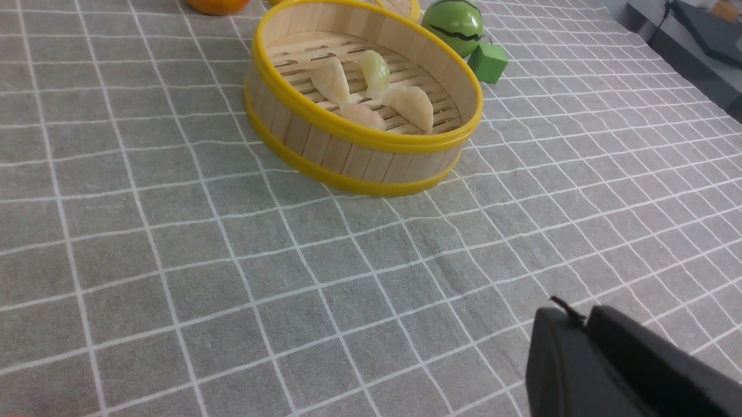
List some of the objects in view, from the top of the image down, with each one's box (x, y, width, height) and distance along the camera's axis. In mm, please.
round bamboo steamer basket: [245, 0, 237, 196]; 426 mm
green watermelon: [421, 0, 62, 57]; 616 mm
green cube: [468, 43, 40, 41]; 649 mm
dumpling: [358, 50, 32, 49]; 512 mm
dumpling: [311, 56, 40, 49]; 488 mm
dumpling: [381, 86, 53, 48]; 498 mm
dumpling: [340, 103, 45, 28]; 471 mm

